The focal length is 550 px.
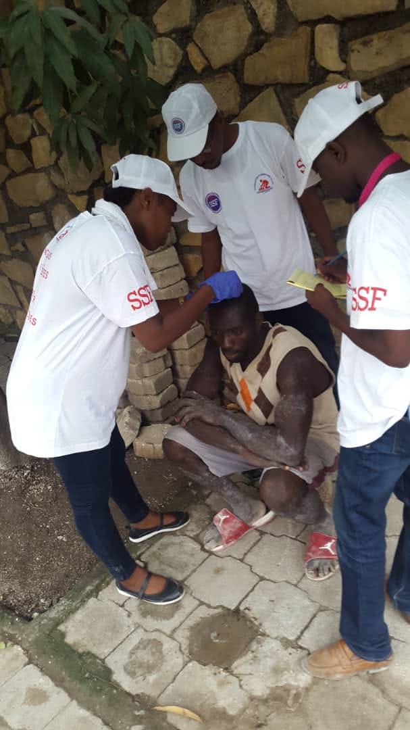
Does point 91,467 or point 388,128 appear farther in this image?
point 388,128

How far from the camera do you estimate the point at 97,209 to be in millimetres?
1679

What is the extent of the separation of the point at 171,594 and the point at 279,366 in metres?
0.98

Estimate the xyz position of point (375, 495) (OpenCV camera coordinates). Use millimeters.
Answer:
(442, 337, 1423)

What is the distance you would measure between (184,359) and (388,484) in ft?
6.66

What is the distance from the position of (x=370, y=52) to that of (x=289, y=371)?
1287 millimetres

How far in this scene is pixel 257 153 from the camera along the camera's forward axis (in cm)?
213

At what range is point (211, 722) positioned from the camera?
1686 mm

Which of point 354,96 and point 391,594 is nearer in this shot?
point 354,96

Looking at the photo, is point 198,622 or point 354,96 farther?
point 198,622

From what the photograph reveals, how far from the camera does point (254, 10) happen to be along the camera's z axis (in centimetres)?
236

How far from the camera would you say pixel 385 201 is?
1.16 meters

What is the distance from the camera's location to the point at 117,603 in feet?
7.18

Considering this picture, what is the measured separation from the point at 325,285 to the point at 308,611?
1.19 meters

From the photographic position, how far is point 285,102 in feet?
8.08

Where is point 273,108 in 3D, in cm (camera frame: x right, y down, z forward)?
(31, -116, 249)

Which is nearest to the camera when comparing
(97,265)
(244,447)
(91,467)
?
(97,265)

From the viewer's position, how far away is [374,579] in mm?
1536

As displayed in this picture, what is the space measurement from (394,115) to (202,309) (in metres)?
1.15

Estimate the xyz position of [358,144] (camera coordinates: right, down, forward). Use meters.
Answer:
(0.35, -0.50, 1.26)

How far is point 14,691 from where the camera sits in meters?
1.91

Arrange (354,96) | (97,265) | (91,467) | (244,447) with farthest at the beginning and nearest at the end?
(244,447)
(91,467)
(97,265)
(354,96)

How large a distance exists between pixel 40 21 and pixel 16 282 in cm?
274
